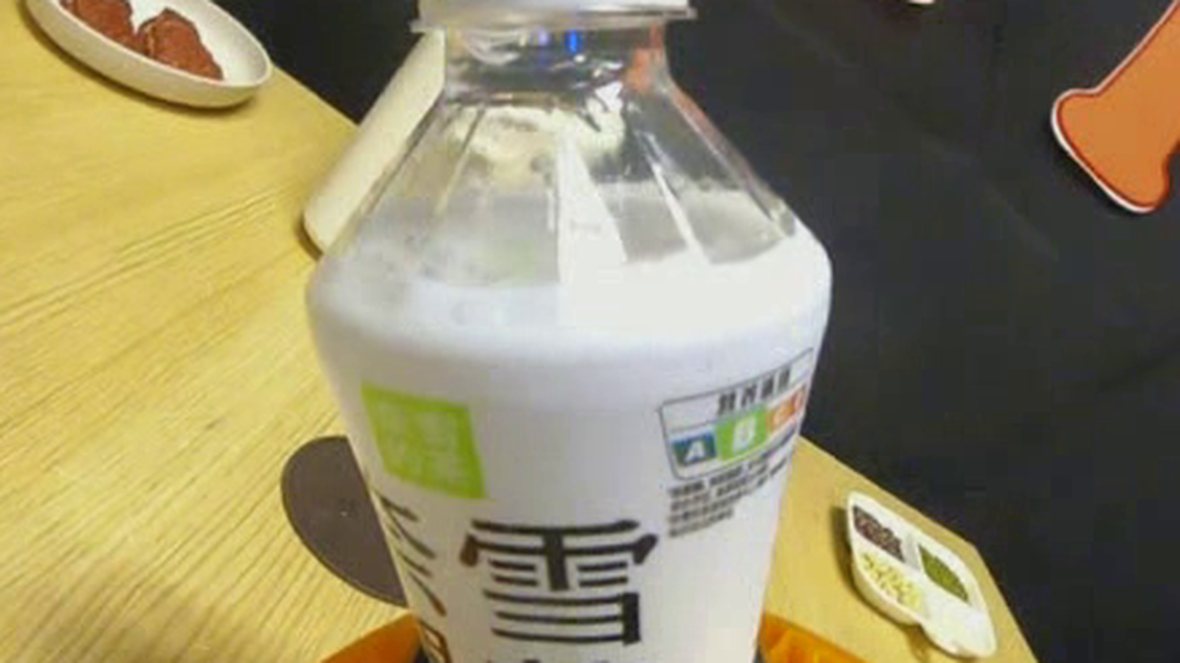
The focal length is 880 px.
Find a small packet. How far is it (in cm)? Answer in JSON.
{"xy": [920, 575], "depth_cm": 58.4}
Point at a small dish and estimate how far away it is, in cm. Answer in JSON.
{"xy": [146, 25], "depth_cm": 64.0}
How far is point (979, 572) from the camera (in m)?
0.72
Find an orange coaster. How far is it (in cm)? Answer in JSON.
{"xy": [338, 518], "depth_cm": 32.5}
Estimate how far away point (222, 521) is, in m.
0.29
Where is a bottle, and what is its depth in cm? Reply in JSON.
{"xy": [577, 435], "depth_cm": 7.8}
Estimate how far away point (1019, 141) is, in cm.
71.3
